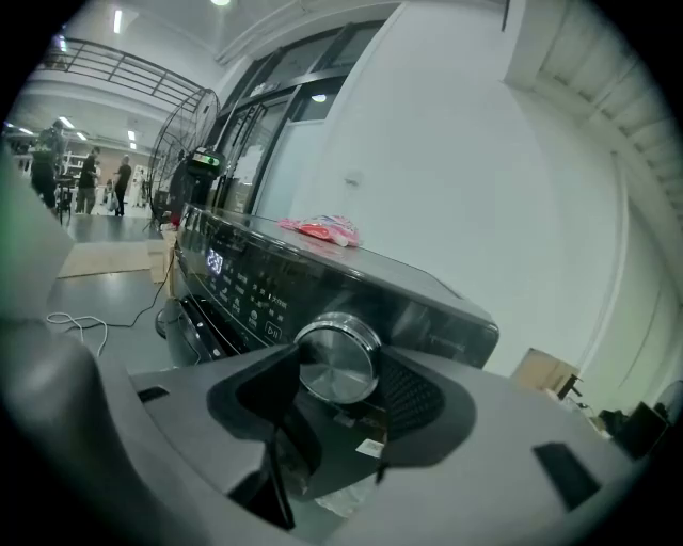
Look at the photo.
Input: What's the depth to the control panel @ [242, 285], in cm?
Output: 14.8
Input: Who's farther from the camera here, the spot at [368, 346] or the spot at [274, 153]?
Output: spot at [274, 153]
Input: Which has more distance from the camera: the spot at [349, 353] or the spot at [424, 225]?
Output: spot at [424, 225]
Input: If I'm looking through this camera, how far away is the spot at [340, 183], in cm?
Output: 92.0
